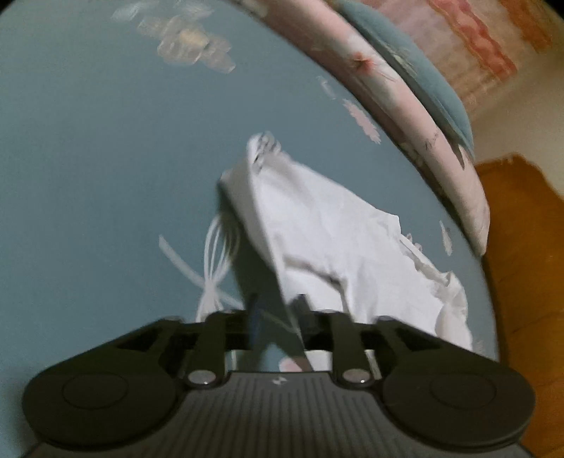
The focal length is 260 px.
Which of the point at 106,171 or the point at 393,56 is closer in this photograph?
the point at 106,171

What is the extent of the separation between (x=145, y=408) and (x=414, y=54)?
3.250ft

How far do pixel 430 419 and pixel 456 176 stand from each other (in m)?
0.960

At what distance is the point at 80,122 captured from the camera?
0.152 meters

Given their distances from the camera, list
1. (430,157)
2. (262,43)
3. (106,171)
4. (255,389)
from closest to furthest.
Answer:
1. (255,389)
2. (106,171)
3. (262,43)
4. (430,157)

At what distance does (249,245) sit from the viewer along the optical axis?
0.210m

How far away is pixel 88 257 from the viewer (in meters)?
0.127

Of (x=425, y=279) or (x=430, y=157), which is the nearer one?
(x=425, y=279)

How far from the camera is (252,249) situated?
0.209 meters

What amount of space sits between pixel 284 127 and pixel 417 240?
33.4 centimetres

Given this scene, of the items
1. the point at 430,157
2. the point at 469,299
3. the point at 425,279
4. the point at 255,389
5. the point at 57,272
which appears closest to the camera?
the point at 255,389

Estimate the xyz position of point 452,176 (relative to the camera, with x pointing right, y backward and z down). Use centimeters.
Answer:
(60.3, -75.0, -21.4)

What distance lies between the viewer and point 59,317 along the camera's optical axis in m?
0.101

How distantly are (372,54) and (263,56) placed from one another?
392mm

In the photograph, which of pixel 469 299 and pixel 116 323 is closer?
pixel 116 323

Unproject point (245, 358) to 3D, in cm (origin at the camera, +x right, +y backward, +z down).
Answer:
(-2.2, -16.3, 8.1)

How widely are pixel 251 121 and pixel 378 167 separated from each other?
0.315 metres

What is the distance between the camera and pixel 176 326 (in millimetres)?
85

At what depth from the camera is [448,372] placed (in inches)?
2.08

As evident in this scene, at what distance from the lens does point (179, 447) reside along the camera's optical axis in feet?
0.116

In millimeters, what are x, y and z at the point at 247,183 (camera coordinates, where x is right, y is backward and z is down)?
(-22, -179, -38)

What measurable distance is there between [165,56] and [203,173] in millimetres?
198

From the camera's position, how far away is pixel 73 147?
0.143m
